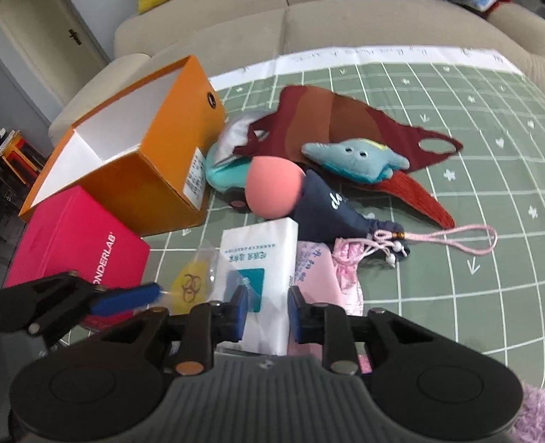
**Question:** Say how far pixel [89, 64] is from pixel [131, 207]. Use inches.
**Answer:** 119

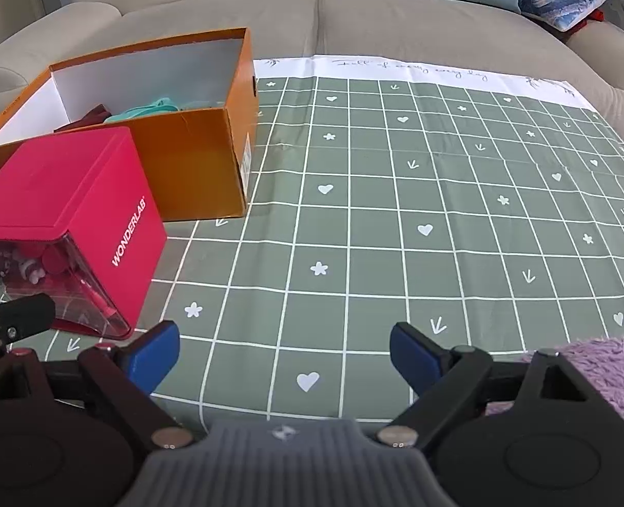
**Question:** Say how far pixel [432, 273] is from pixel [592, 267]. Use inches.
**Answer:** 7

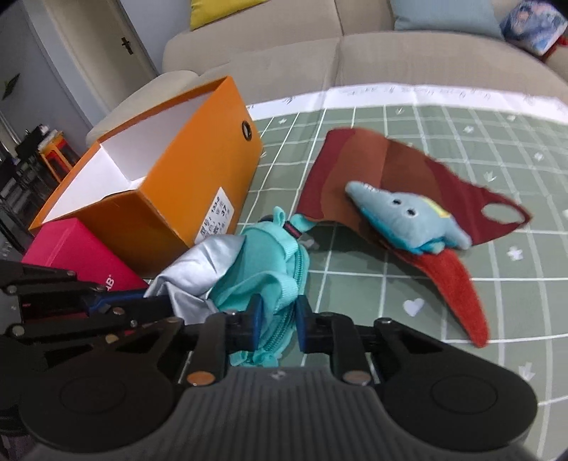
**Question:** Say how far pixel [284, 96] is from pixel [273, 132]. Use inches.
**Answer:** 7

